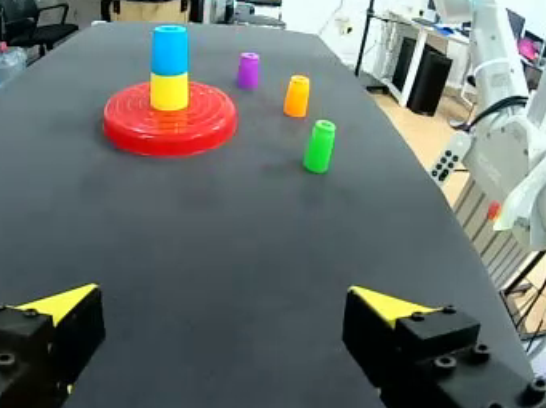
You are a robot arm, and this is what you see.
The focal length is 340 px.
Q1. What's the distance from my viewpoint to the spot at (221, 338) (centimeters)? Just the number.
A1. 21.0

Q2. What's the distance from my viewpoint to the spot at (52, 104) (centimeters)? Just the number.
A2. 40.4

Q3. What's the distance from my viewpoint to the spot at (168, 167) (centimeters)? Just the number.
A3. 33.8

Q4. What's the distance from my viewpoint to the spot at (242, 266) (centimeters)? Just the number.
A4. 25.9

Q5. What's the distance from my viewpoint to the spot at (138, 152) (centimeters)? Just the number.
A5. 34.9

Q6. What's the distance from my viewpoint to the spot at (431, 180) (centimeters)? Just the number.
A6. 40.9

